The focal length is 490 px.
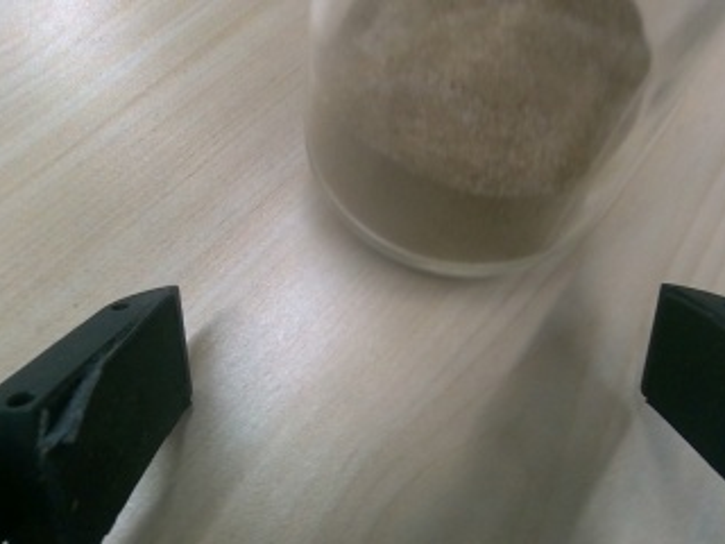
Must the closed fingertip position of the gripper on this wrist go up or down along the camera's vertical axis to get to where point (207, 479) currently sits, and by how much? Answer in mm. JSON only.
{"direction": "down", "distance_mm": 39}

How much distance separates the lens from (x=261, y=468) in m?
0.11

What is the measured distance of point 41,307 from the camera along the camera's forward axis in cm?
12.2

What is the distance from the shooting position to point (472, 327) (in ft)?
0.41

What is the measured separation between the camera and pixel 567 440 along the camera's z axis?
117 mm

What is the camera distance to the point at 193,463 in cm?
11.1

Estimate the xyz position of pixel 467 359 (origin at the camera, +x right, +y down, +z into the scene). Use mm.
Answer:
(26, 22, 123)

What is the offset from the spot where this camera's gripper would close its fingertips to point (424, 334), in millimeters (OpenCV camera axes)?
(5, 8, 12)

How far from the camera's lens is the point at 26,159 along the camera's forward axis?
13.7 cm

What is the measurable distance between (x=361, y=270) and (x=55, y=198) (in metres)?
0.09

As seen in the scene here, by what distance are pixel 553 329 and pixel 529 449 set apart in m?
0.03

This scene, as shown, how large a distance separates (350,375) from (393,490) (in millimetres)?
28

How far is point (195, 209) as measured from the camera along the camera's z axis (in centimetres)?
13.4

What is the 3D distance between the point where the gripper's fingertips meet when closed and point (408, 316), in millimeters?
14

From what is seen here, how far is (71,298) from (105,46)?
3.24 inches

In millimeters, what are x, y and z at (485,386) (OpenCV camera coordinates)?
(30, 28, 121)

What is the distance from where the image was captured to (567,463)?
115 mm

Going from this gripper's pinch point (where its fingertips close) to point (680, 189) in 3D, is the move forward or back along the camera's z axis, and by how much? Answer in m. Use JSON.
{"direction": "forward", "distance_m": 0.032}

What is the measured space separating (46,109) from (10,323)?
0.206 ft

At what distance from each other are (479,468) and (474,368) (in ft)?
0.08

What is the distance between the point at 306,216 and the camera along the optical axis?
0.14 metres

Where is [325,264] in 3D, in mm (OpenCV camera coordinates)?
(-10, -2, 130)
